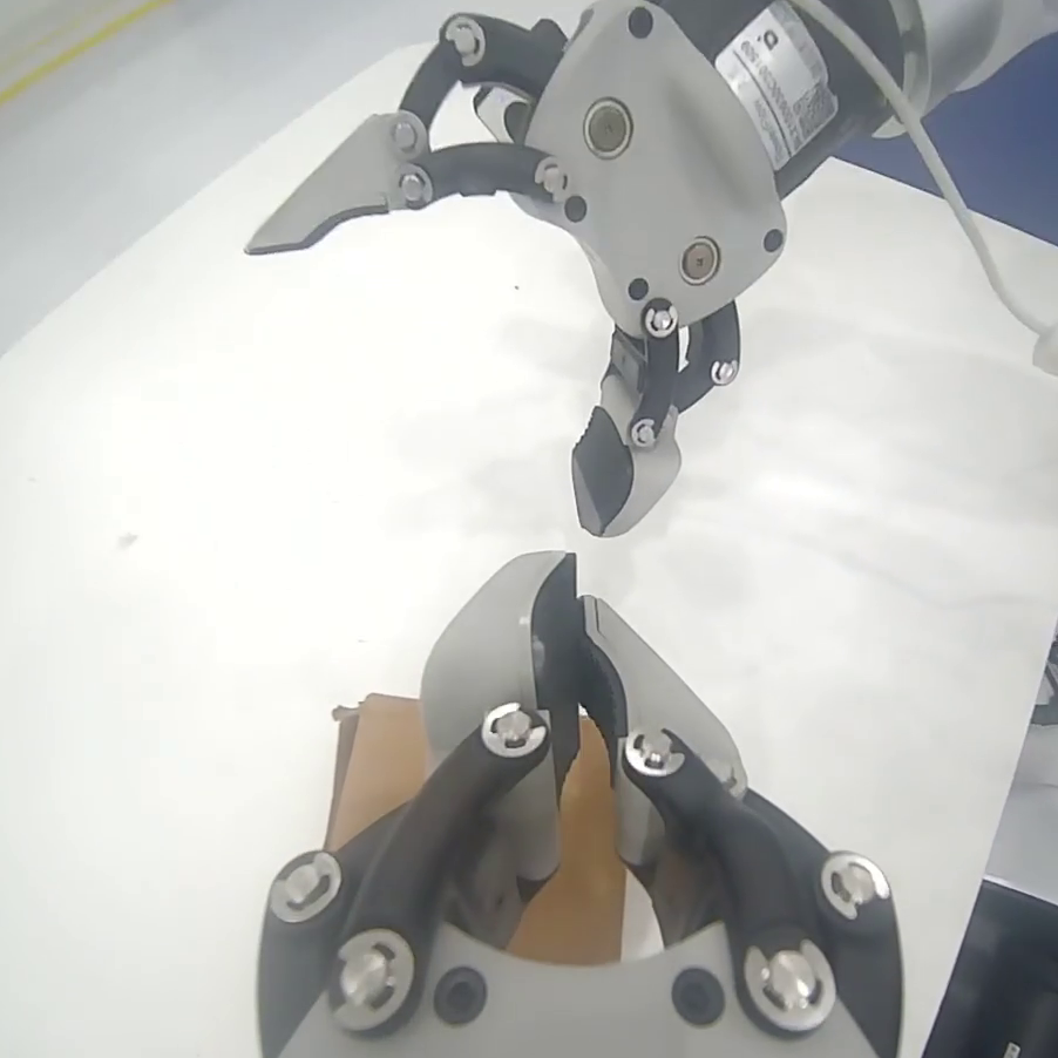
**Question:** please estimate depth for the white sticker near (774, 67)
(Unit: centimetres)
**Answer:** 12.0 centimetres, roughly.

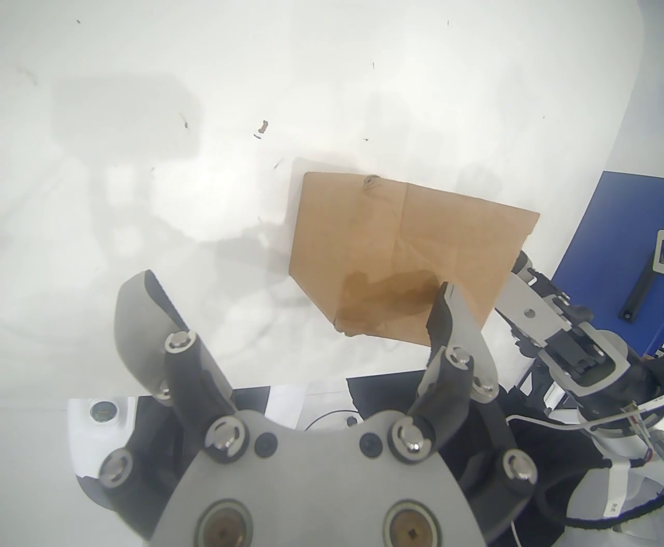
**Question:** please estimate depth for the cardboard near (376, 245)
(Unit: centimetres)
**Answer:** 11.4 centimetres, roughly.

